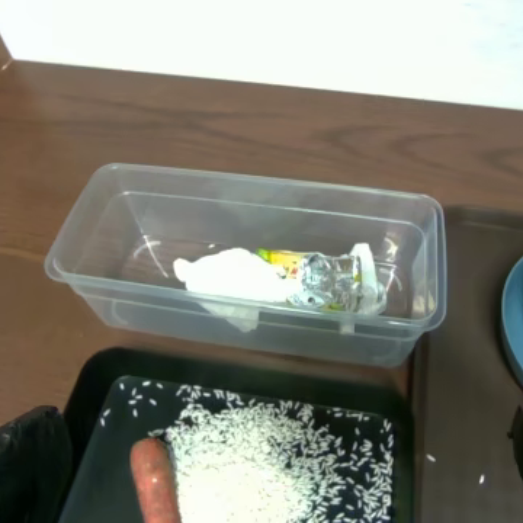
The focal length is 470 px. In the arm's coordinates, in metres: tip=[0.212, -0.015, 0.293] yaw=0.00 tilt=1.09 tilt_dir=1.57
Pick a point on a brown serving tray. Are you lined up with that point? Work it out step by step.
Brown serving tray: pixel (467, 394)
Where the gripper would land, going straight down: below the image
Gap right in the image ≈ 0.155 m
Gap up in the image ≈ 0.117 m
Image right, in the arm's axes = (cos(yaw), sin(yaw)) = (cos(0.00), sin(0.00)) = (1.000, 0.000)
Image up, in the arm's axes = (-sin(yaw), cos(yaw)) = (0.000, 1.000)
Move = gap right × image right + gap up × image up = 0.155 × (1.000, 0.000) + 0.117 × (0.000, 1.000) = (0.155, 0.117) m
New position = tip + move = (0.212, -0.015) + (0.155, 0.117) = (0.367, 0.102) m
Length of the move = √(0.155² + 0.117²) = 0.194 m
Lined up (within 0.02 m)? 0.194 ≥ 0.02, so no
